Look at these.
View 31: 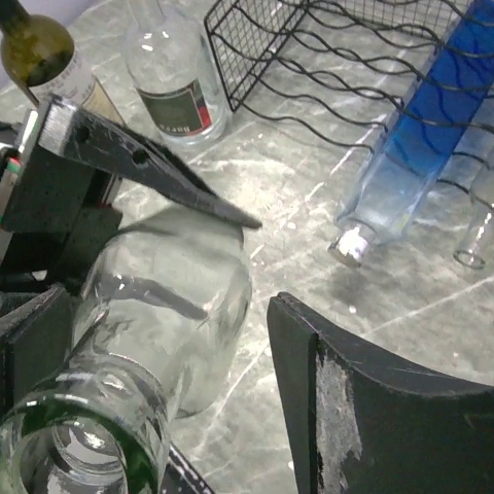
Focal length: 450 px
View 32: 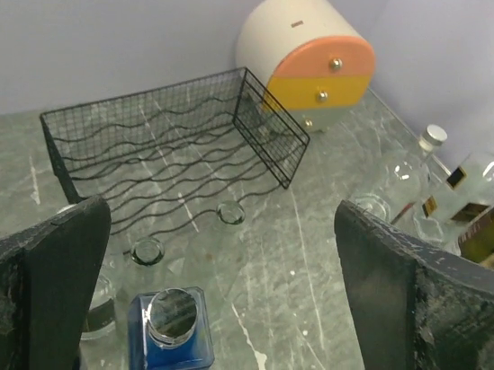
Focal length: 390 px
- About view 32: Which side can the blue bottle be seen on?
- left
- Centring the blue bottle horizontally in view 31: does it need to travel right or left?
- left
